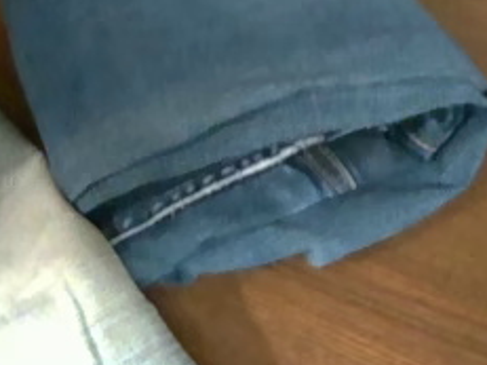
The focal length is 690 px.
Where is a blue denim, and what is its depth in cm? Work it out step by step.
Location: (266, 114)
Endpoints: (27, 91), (447, 39)
Span in pixels = √((447 − 27)² + (91 − 39)²) = 423 px
Physical span ≈ 19.0 cm
Depth = focal length × physical span / span in pixels = 690 × 19.0 / 423 = 31.0 cm
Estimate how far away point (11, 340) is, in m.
0.269
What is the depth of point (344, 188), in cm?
30.6
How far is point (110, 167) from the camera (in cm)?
28.4
